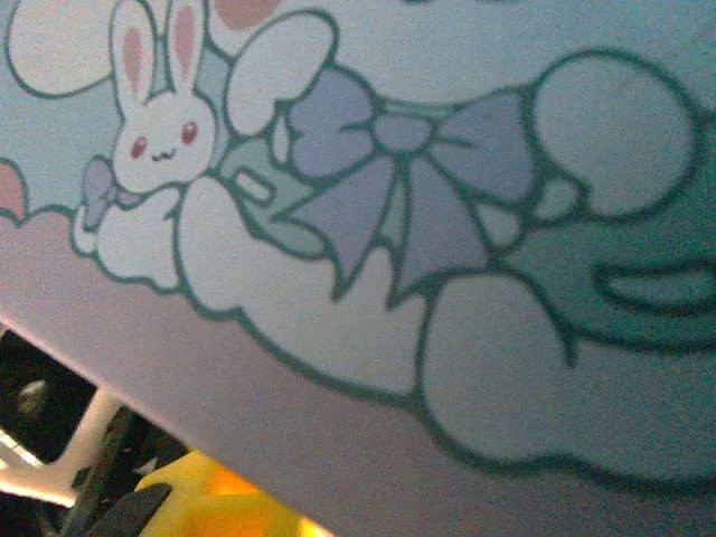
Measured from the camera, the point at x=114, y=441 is 0.151 m away.
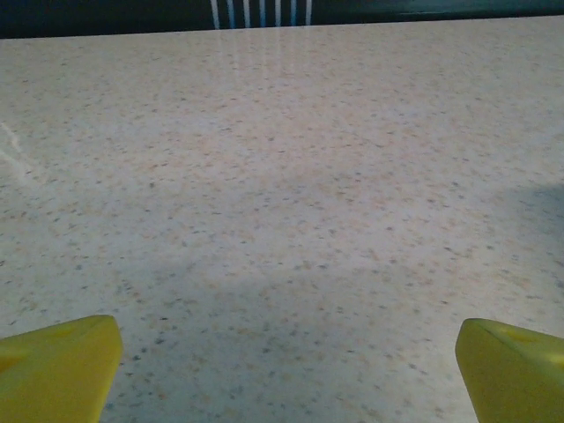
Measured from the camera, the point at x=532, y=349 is 0.071 m away.
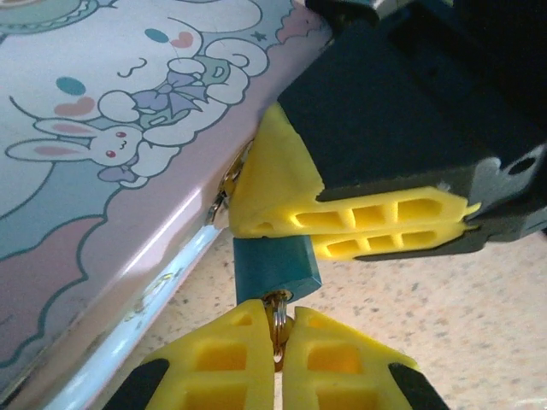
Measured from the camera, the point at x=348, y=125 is 0.081 m away.
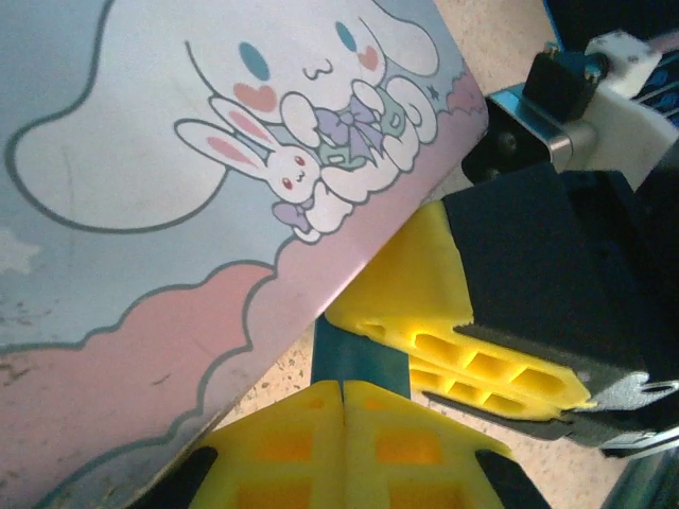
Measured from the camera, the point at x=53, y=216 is 0.056 m away.
